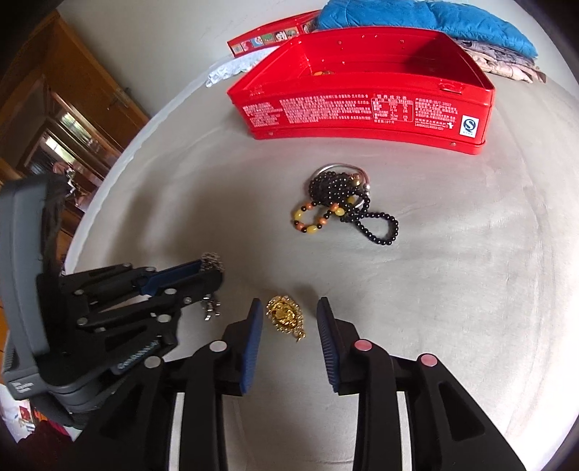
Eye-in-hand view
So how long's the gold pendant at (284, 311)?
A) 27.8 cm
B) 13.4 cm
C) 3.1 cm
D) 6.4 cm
C)
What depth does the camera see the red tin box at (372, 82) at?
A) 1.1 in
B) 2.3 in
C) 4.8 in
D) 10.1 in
C)
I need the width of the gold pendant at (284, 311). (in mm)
19 mm
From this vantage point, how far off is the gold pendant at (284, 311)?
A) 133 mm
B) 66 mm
A)
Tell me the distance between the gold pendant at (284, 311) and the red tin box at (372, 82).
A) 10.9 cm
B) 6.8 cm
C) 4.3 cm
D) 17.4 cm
D)
